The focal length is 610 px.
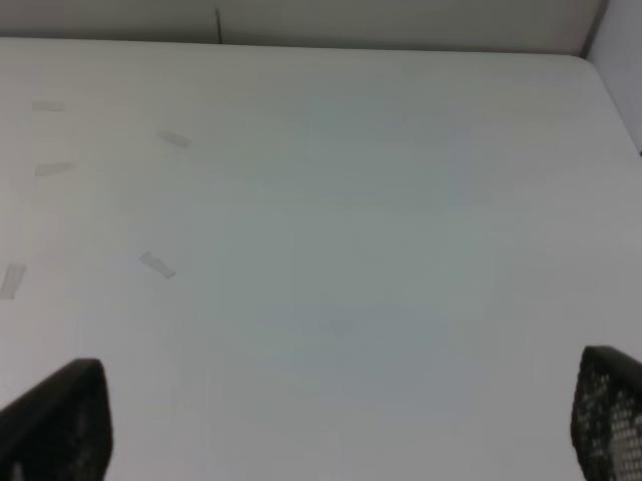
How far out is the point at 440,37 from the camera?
677 mm

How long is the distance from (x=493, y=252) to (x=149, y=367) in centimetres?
27.1

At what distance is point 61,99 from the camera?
57.9 cm

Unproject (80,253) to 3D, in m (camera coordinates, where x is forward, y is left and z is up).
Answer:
(0.460, 0.181, -0.009)

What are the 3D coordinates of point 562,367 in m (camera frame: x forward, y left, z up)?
(0.418, -0.162, -0.086)

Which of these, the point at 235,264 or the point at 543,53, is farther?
the point at 543,53

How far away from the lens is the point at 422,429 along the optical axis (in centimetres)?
38.3

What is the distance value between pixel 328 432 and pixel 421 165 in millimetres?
265

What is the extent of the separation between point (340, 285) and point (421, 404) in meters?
0.107

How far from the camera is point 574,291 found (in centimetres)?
46.2

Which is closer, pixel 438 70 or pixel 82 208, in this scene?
pixel 82 208

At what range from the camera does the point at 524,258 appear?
18.98 inches

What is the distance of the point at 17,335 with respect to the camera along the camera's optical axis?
0.410 meters

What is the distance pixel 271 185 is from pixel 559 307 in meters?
0.247

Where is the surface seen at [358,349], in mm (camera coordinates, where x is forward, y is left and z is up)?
(418, -24, -74)

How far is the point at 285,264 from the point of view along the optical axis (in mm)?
464

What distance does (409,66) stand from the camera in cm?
65.2

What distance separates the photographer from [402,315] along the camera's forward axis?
1.440 feet

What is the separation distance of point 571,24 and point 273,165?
376 mm

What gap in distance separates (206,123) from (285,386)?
0.280 metres

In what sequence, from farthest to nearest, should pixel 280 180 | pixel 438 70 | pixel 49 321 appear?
pixel 438 70, pixel 280 180, pixel 49 321

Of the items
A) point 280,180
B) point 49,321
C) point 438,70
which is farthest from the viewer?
point 438,70

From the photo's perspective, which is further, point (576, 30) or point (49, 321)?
point (576, 30)
